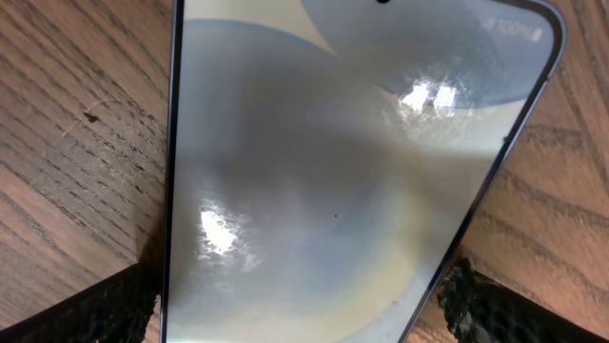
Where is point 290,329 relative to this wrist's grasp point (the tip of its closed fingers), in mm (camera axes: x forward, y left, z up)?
(10, 4, -20)

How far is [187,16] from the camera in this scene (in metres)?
0.07

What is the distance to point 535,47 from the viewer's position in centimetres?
6.9

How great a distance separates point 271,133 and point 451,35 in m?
0.05

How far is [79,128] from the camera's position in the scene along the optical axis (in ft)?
0.25

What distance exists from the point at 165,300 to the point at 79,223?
0.04 m

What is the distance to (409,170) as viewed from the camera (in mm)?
82

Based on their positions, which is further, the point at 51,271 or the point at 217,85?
the point at 51,271

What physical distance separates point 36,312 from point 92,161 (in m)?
0.07

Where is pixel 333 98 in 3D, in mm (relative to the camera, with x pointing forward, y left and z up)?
(75, -7, 18)

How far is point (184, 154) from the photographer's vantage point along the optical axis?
0.263 ft

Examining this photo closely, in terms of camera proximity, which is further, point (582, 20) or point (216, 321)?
point (216, 321)

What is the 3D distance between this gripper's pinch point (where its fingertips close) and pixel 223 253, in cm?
2.6

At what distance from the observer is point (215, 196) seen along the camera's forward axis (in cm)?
8.5

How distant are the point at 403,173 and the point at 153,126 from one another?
66mm

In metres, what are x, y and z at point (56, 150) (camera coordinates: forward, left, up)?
(0.079, 0.065, 0.006)

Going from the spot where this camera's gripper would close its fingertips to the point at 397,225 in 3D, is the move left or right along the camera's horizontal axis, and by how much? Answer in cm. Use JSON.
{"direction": "right", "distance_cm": 2.8}

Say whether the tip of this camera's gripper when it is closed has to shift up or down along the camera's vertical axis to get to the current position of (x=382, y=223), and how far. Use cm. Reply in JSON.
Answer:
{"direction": "up", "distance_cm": 1.9}

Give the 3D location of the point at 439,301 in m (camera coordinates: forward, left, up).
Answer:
(0.101, -0.044, -0.043)

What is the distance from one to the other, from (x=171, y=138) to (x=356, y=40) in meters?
0.05

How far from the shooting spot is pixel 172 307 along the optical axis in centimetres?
10.2

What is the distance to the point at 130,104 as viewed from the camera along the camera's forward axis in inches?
2.94

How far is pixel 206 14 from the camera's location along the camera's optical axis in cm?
6.7

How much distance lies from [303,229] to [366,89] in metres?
0.04
